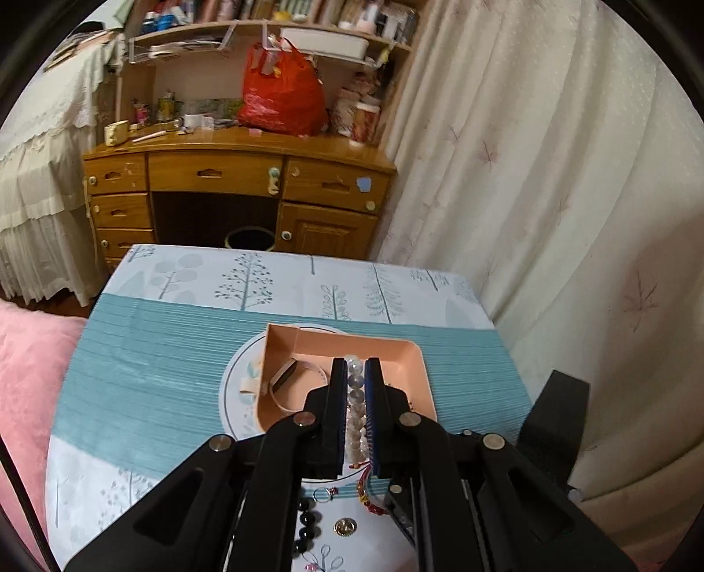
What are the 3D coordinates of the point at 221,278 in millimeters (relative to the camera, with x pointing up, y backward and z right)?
(29, -371, -192)

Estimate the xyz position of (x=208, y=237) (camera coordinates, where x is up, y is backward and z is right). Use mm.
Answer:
(275, -1088, -643)

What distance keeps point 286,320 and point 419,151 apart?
2.011ft

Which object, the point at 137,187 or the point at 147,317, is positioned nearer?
the point at 147,317

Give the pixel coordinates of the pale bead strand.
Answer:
(355,408)

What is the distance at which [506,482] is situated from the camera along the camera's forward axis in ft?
0.154

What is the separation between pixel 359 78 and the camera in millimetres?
884

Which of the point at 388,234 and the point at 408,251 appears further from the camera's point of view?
the point at 388,234

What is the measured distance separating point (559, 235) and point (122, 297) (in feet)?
2.271

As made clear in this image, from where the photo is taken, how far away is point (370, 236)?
961mm

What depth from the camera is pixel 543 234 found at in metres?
0.360

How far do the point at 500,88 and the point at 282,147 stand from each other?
0.620 m

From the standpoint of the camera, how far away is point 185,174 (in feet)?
2.270

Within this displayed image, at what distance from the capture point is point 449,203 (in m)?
0.532

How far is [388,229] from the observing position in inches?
34.62

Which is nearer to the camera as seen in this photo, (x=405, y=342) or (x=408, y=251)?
(x=405, y=342)

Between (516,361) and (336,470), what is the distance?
0.434 m

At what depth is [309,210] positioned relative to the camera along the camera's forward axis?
86.1cm

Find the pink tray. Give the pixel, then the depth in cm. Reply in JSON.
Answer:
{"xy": [406, 352], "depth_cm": 32.3}
